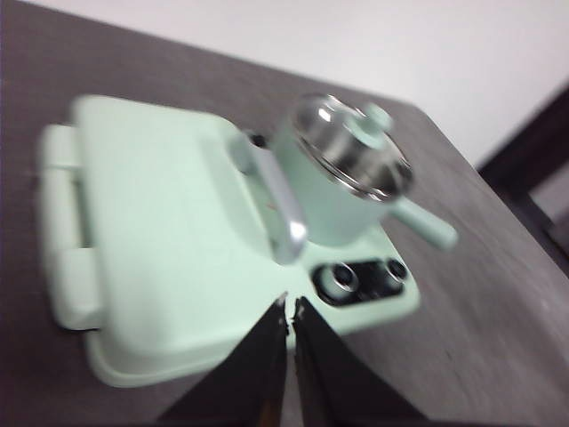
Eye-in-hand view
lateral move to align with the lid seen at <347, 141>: 57 mm to the right
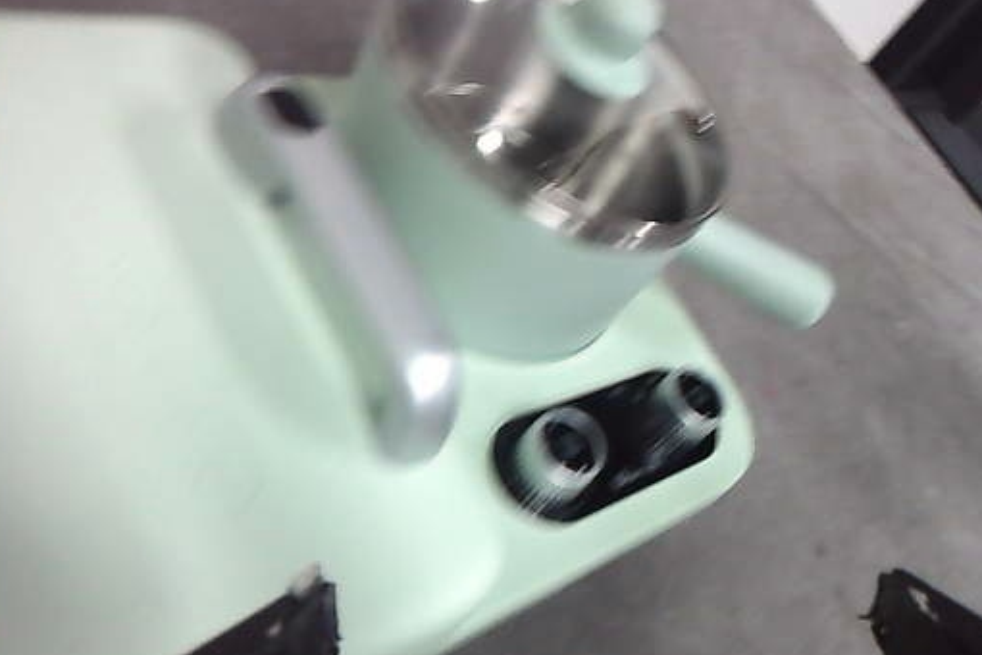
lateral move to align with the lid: 29 mm to the left
